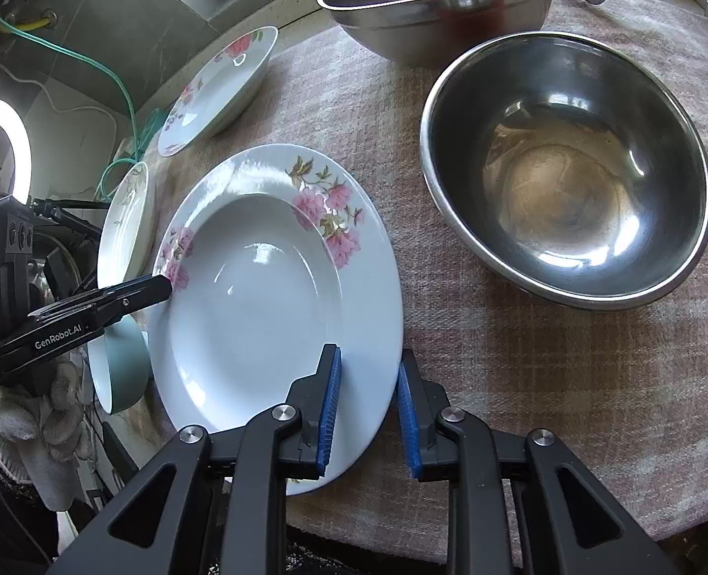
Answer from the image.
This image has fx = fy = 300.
(1) What's the depth to pixel (190, 197)? (in centimetres)
Solution: 18.8 cm.
(2) Less than 5 cm from the camera: is that where pixel (369, 348) is? Return a boolean.
Solution: False
(3) Estimate the real-world distance between pixel (390, 399) and pixel (369, 348). (in centimetres)
Solution: 2.2 cm.
